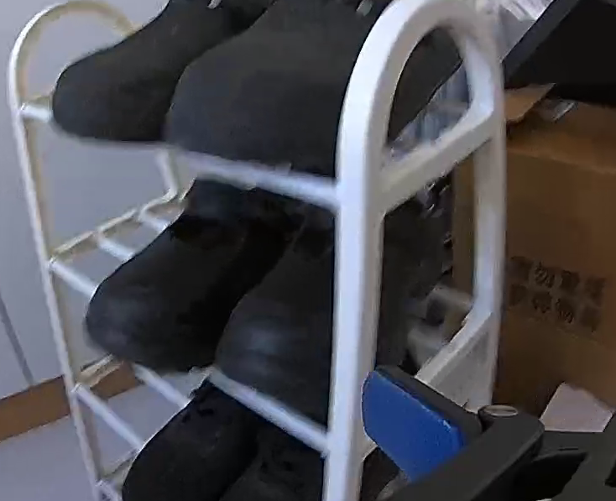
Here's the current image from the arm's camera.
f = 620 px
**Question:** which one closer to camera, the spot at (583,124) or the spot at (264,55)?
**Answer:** spot at (264,55)

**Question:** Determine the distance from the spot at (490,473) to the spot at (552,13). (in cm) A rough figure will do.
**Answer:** 70

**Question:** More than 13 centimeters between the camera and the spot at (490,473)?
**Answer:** No.

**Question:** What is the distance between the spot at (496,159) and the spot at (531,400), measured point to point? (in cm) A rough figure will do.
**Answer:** 52

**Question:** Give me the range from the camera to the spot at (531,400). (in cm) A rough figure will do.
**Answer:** 83

